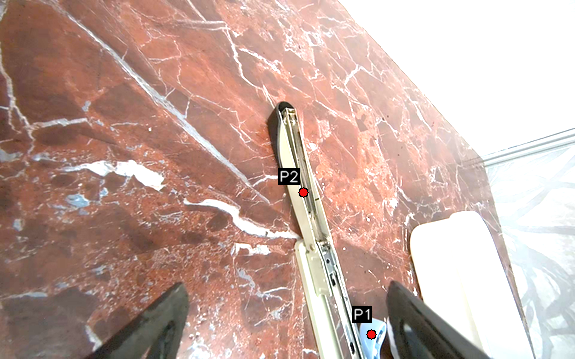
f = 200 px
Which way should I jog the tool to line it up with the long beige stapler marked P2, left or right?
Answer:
right
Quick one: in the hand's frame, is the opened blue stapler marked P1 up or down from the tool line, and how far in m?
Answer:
0.113 meters down
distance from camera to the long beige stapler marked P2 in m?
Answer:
0.199 meters
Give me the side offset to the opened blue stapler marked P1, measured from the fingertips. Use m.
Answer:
0.079 meters to the right
